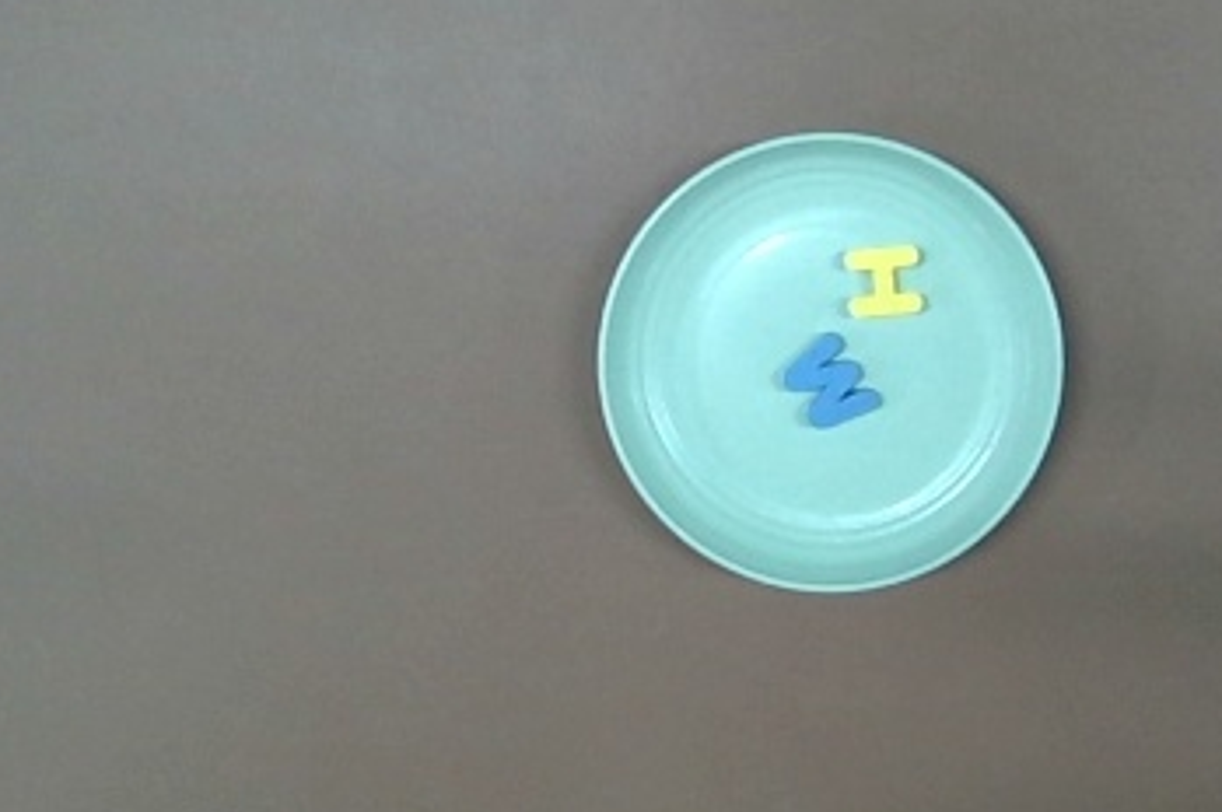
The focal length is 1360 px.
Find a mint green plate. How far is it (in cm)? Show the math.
Pixel: (730, 285)
Endpoints: (600, 362), (1062, 362)
Apparent size = 1062 - 600 = 462 px
True size ≈ 19.9 cm
Distance from the camera = focal length · true size / apparent size = 1360 · 19.9 / 462 = 58.6 cm
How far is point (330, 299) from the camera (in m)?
0.62
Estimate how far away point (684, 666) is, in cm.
63.7
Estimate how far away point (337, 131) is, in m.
0.61
